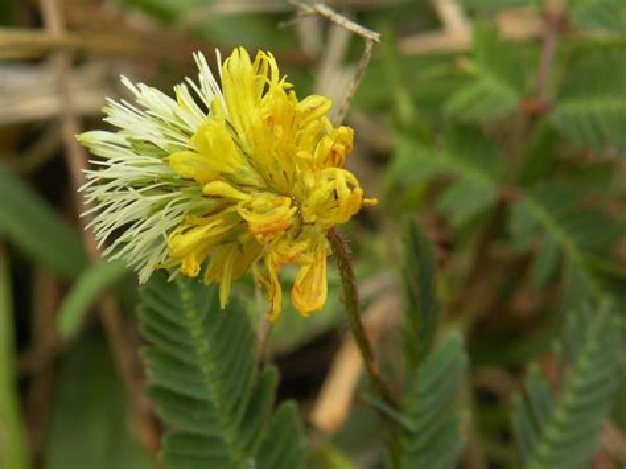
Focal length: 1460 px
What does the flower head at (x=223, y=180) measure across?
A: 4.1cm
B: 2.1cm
B
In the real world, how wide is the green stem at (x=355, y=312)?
0.1cm
